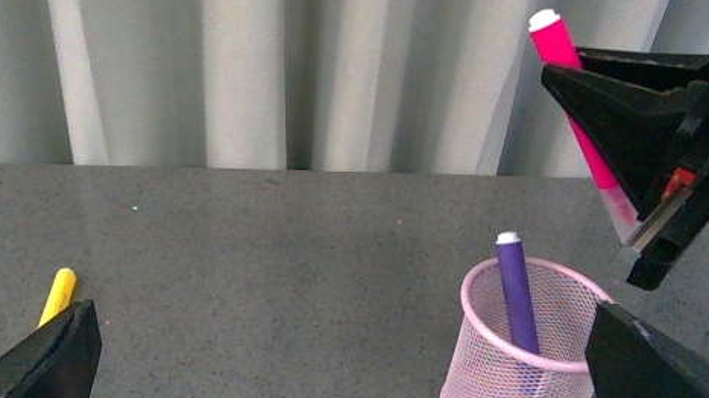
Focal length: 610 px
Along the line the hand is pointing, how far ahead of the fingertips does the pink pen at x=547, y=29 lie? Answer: 18.6cm
